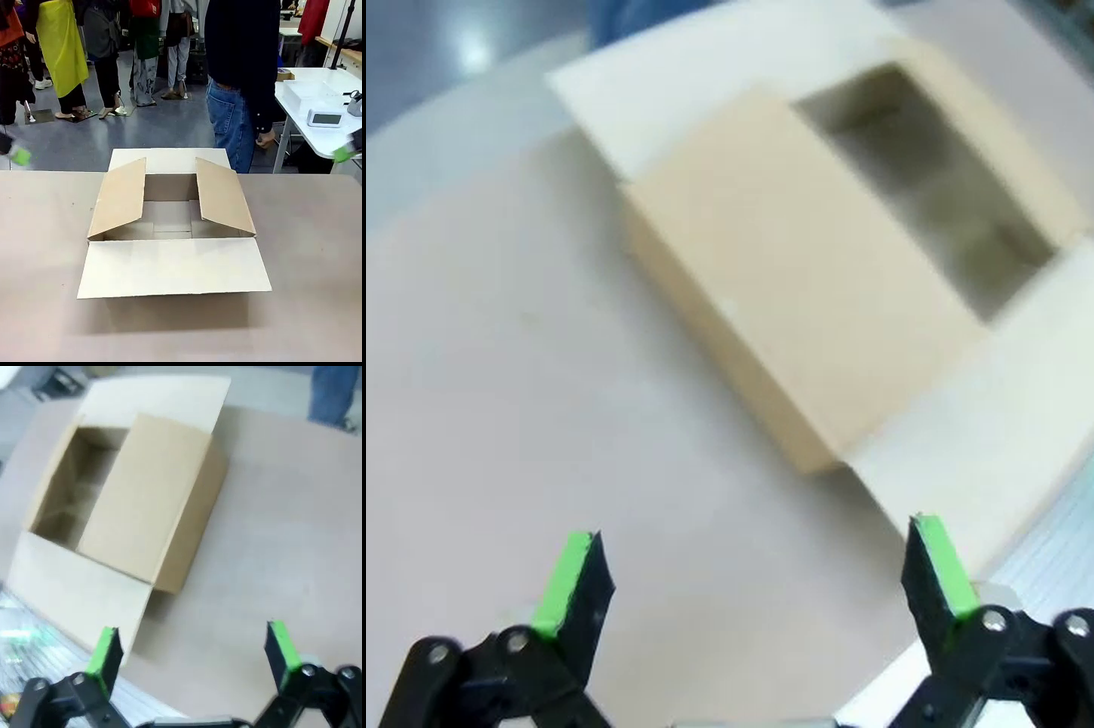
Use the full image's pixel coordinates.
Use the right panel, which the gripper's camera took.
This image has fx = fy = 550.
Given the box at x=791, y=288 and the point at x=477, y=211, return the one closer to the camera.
Looks like the box at x=791, y=288.
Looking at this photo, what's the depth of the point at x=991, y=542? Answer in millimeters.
It's about 351 millimeters away.
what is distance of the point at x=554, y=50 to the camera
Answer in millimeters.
The depth is 1570 millimeters.
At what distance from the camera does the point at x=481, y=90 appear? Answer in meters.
About 1.488 meters from the camera.
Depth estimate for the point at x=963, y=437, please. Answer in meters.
I'd say 0.366 meters.
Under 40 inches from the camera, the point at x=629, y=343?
Yep.
